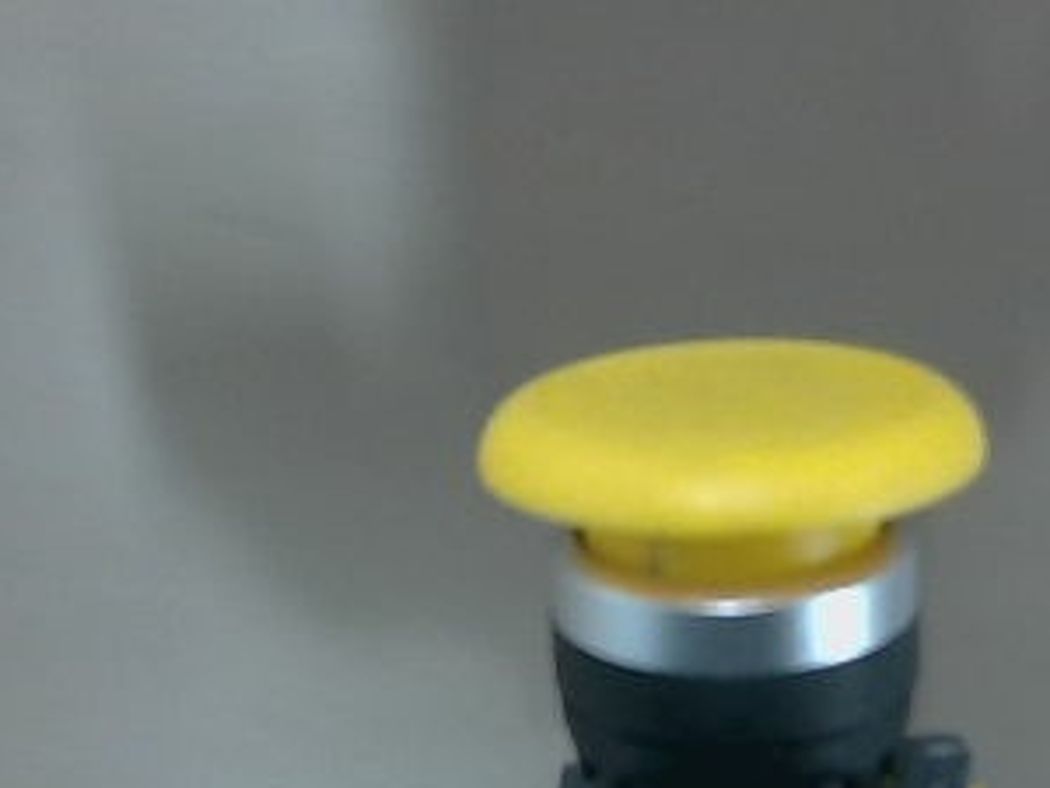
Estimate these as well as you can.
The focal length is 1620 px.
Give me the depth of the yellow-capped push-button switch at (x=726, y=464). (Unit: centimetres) 13
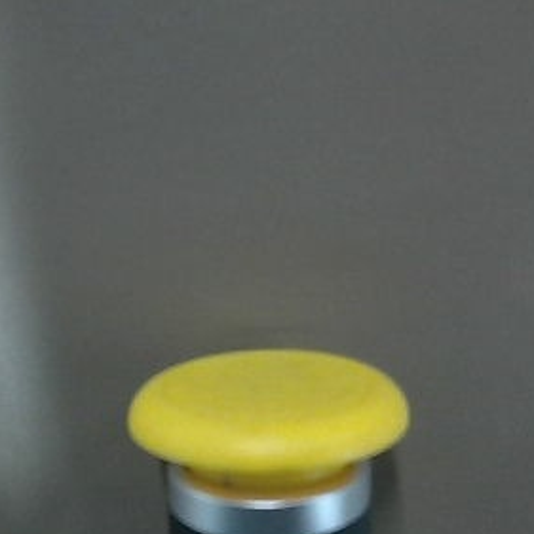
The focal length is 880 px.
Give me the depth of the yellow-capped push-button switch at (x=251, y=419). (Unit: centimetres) 12
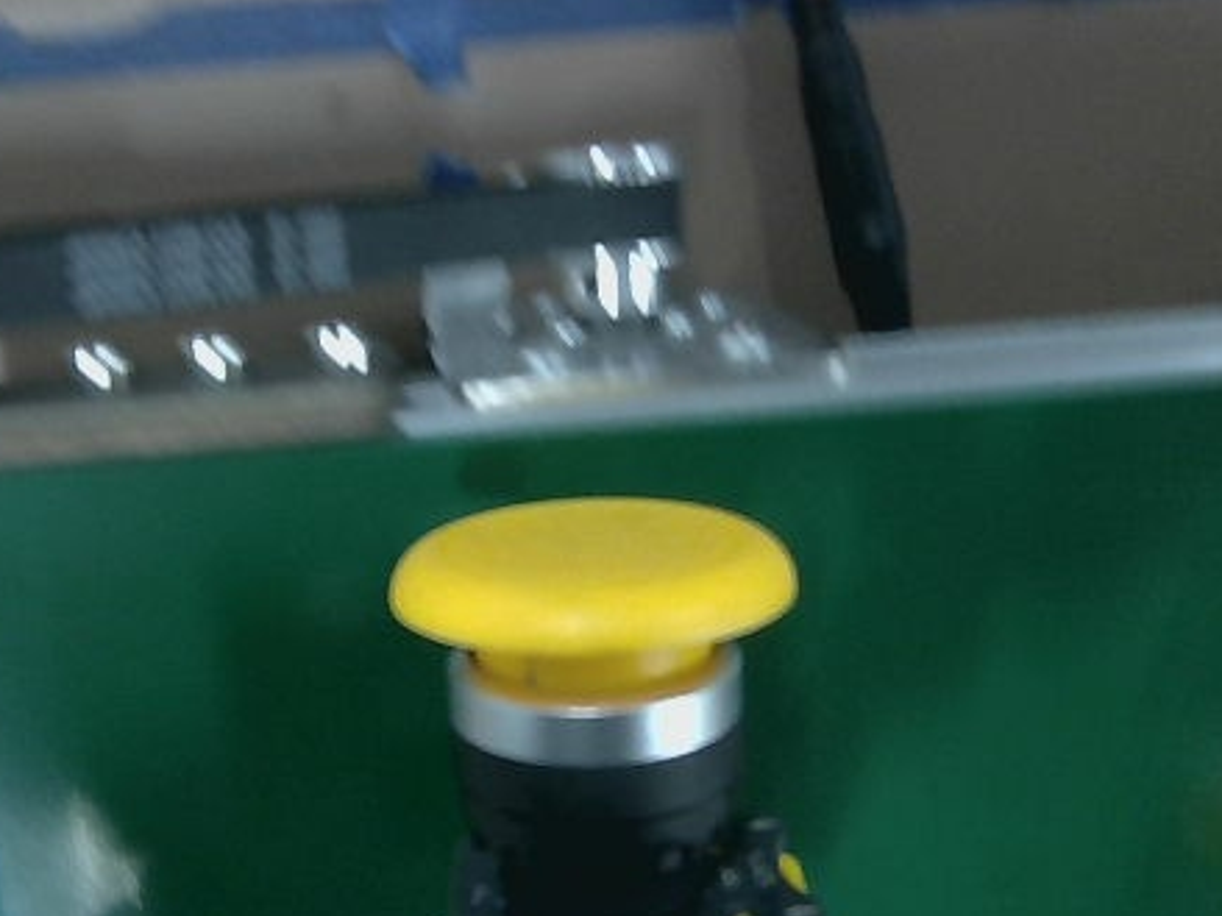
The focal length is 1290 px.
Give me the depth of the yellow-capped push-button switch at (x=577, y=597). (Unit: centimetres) 13
